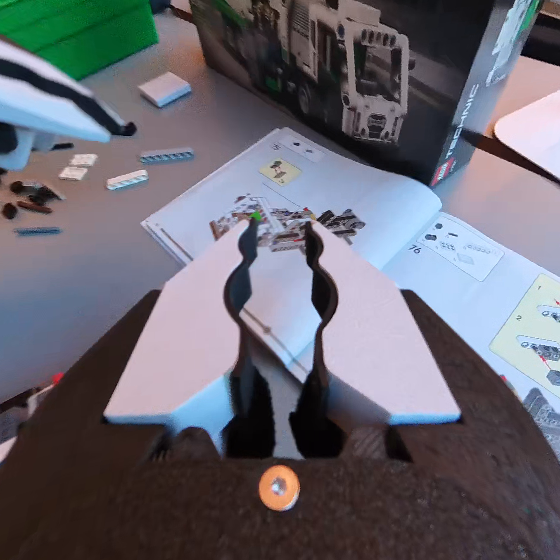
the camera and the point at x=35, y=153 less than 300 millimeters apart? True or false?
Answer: false
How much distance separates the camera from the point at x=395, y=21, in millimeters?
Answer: 203 millimeters
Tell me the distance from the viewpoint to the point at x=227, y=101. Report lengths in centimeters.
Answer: 38.9 centimeters
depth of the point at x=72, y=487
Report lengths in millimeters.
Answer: 56 millimeters
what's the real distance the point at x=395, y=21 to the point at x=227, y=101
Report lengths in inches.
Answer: 9.3 inches
